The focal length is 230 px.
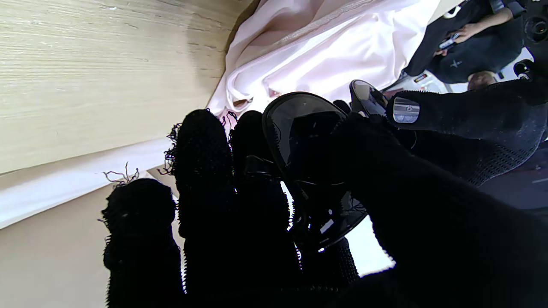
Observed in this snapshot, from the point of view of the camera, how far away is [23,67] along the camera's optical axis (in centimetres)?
20.2

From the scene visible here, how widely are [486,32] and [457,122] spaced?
6.504ft

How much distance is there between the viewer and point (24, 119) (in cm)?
26.1

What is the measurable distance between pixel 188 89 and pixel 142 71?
0.101m

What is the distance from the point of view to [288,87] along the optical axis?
0.460 m

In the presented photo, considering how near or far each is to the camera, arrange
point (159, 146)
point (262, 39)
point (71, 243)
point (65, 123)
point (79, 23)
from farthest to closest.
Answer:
point (159, 146) → point (71, 243) → point (65, 123) → point (262, 39) → point (79, 23)

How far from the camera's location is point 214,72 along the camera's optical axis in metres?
0.366

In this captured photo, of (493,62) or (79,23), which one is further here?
(493,62)

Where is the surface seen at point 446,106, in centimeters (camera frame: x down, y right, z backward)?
(-2.8, 10.6, -13.9)

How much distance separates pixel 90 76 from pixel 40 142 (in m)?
0.153

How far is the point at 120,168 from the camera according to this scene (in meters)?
0.459

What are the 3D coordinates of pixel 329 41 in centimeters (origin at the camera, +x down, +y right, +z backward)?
(-18.7, 9.8, -38.9)

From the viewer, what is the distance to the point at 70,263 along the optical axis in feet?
1.162

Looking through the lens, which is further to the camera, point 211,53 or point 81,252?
point 81,252

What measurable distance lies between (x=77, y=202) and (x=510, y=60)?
2.200m

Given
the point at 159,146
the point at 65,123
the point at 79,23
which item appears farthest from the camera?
the point at 159,146

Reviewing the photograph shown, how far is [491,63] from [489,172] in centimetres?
192.0

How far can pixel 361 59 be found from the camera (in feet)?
1.543

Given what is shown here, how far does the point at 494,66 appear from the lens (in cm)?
146.3

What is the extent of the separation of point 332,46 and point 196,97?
254 millimetres

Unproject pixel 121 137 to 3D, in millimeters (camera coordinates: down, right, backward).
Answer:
(-29, -262, -412)

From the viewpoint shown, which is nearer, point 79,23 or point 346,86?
point 79,23

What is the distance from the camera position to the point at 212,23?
259 mm
